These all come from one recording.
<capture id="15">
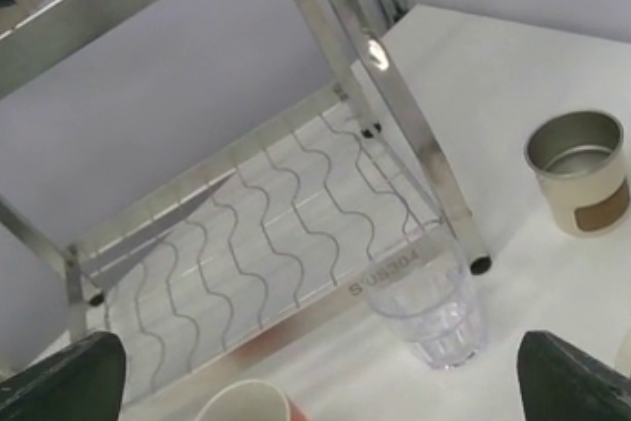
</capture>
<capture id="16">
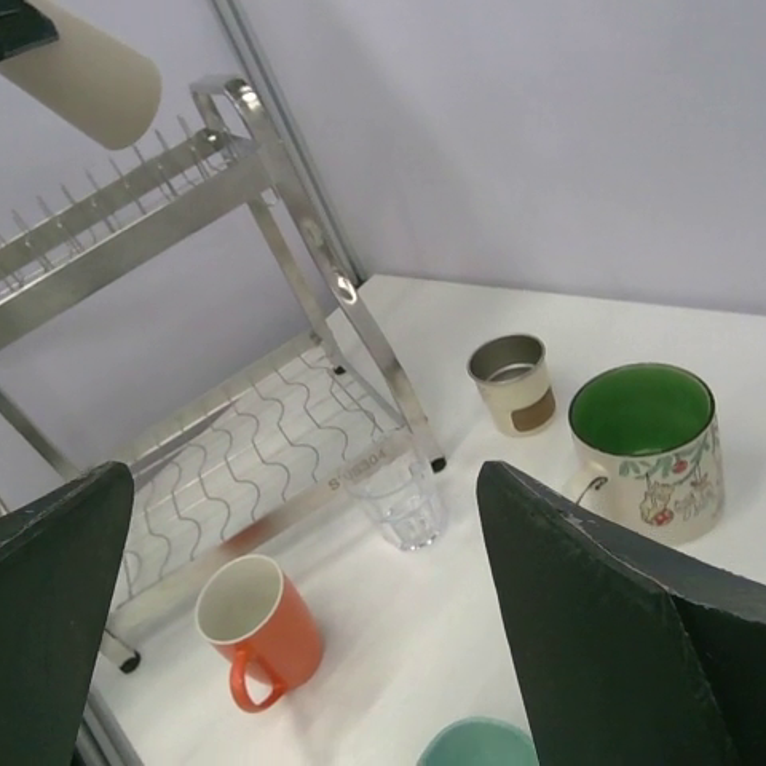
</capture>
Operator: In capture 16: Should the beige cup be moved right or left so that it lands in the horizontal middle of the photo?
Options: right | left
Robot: left
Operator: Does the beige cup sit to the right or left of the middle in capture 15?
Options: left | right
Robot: right
